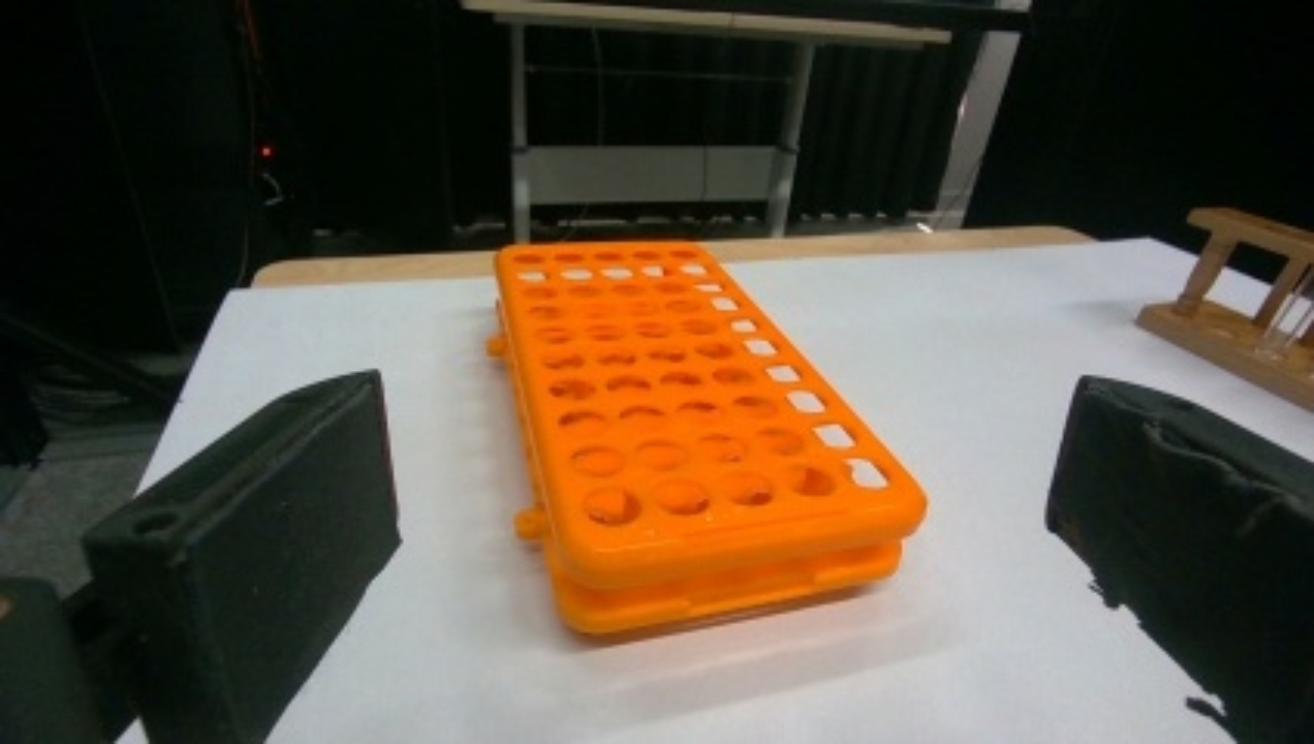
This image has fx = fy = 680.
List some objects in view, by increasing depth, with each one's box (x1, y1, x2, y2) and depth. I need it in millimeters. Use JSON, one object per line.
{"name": "orange test tube rack", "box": [490, 242, 927, 632], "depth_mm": 235}
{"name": "wooden test tube rack", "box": [1137, 208, 1314, 409], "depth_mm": 440}
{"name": "white metal frame table", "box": [462, 0, 951, 242], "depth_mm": 1755}

